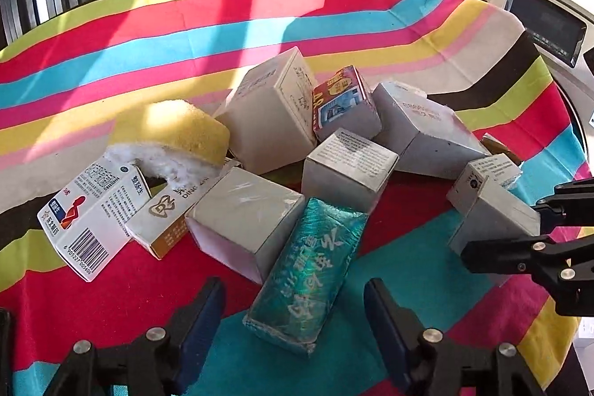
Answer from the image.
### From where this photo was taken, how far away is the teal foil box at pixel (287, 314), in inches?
4.1 inches.

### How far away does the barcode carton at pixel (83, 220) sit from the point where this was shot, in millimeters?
111 millimeters.

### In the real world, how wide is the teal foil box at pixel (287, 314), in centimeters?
2.9 centimeters.

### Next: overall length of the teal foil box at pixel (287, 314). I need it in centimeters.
6.7 centimeters.

